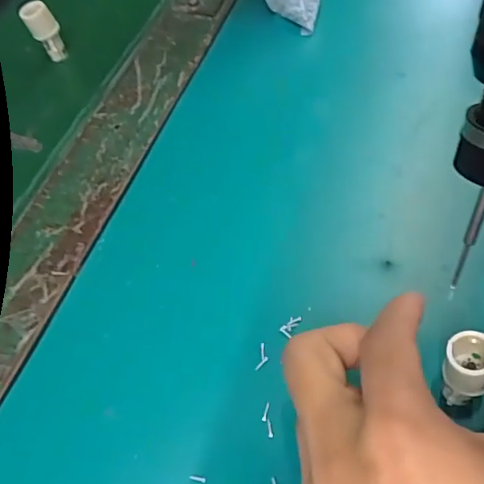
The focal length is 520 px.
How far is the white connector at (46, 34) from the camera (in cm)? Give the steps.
Edges: (27, 2), (65, 59)
True span ≈ 5.1 cm
Span in the image = √((65 − 27)² + (59 − 2)²) = 69 px
Distance = focal length × true span ÷ span in the image = 520 × 5.1 ÷ 69 = 38.4 cm
